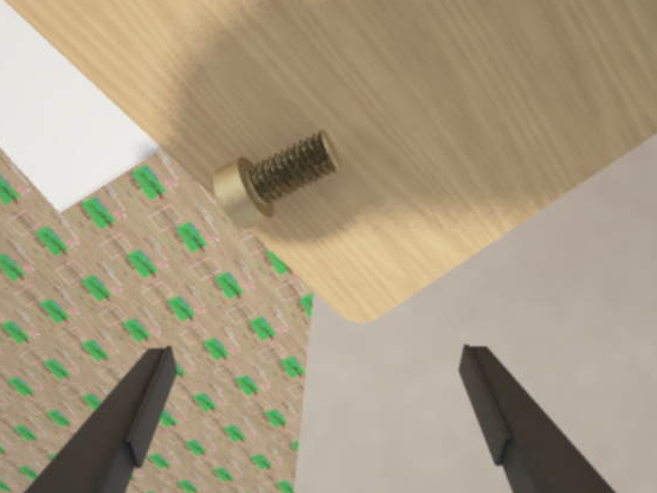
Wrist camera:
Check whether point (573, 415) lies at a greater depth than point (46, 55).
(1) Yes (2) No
(1)
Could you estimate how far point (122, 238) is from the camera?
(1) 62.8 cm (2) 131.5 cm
(2)
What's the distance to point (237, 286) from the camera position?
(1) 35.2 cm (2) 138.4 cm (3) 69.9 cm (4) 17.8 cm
(2)
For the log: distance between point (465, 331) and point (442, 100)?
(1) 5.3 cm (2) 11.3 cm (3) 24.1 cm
(3)
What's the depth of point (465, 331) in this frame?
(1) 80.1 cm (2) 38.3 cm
(2)
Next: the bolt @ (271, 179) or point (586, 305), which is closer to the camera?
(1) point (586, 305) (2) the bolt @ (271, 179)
(2)
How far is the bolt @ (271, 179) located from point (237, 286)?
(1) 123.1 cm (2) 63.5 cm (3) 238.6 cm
(1)
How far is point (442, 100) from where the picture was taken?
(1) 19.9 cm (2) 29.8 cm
(1)
